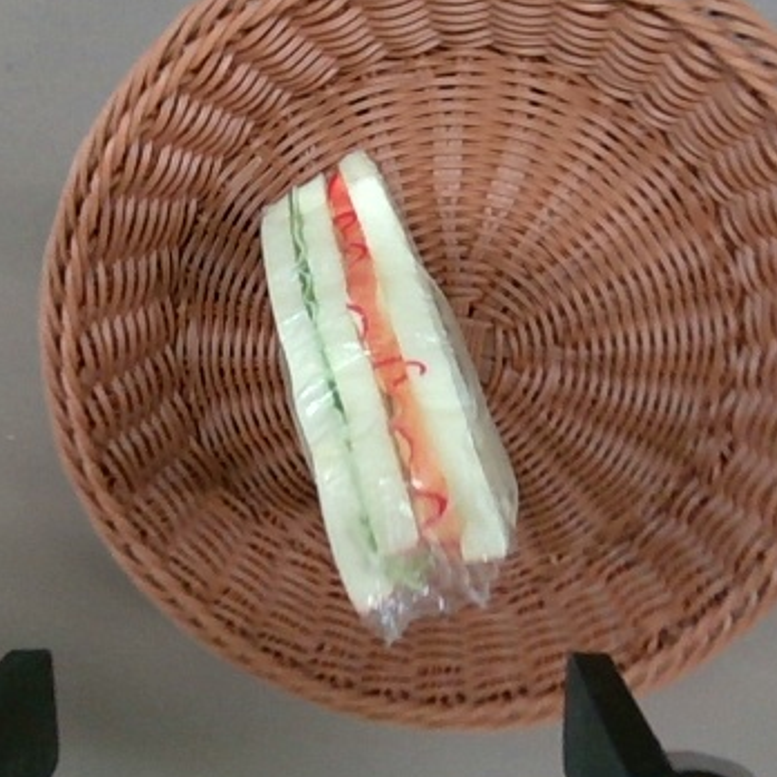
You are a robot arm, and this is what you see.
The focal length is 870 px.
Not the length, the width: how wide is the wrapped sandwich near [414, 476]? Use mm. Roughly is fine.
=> 56 mm.
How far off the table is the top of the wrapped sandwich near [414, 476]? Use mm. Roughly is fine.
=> 131 mm.
